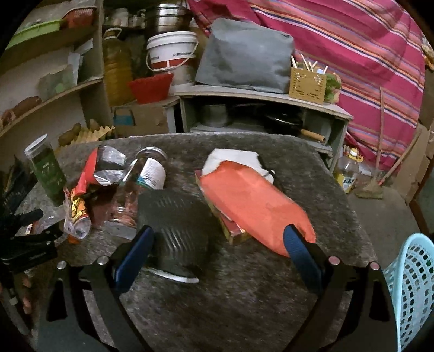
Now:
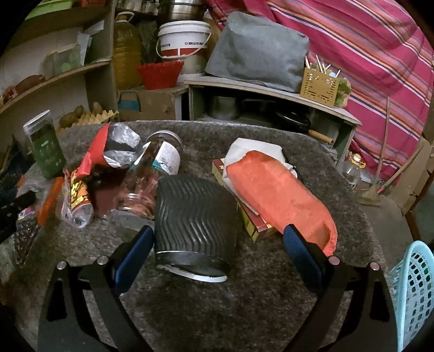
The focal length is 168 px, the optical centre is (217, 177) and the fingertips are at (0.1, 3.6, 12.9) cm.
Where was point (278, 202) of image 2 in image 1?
[251, 208]
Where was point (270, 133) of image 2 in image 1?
[255, 138]
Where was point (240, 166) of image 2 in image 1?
[214, 176]
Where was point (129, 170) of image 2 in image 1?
[119, 186]
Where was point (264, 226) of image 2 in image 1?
[238, 230]
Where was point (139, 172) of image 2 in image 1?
[127, 187]
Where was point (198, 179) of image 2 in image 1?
[172, 193]
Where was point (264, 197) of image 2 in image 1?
[237, 204]
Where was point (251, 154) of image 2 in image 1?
[225, 164]
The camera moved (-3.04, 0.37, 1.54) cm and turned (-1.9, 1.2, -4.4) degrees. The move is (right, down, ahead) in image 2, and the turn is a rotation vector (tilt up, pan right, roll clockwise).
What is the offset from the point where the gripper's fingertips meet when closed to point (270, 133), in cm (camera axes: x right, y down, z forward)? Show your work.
Same point in image 1: (255, 138)
Lens distortion: too large to triangulate
Depth: about 33.6 cm
Right of the camera: about 11.3 cm
Down from the camera: about -9.5 cm
Offset = (right, down, depth) - fingertips = (11.3, -9.5, 33.6) - (0.1, 3.6, 12.9) = (11.2, -13.1, 20.7) cm
Between the fingers? no
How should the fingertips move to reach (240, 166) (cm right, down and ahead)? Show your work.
Same point in image 1: (214, 176)
Lens distortion: small
Without the rotation = (214, 176) rotated by (1.9, -1.2, 4.4) degrees = (211, 170)
Shift in x = 211 - 240 = -29 px
Pixels from centre = 211 - 217 = -6 px
Depth = (focal length * move right - pixels from centre * move ahead) / shift = (168 * (-3.04) - (-6) * 1.54) / (-29) = (-510.72 - (-9.24)) / (-29) = -501.48 / (-29) = 17.3 cm
Right of the camera = (x - centre x) * depth / focal length = (240 - 217) * 17.3 / 168 = 2.4 cm
Down from the camera = (y - centre y) * depth / focal length = (166 - 177) * 17.3 / 168 = -1.1 cm
Offset = (right, down, depth) - fingertips = (2.4, -1.1, 17.3) - (0.1, 3.6, 12.9) = (2.3, -4.7, 4.4) cm
Between the fingers? no
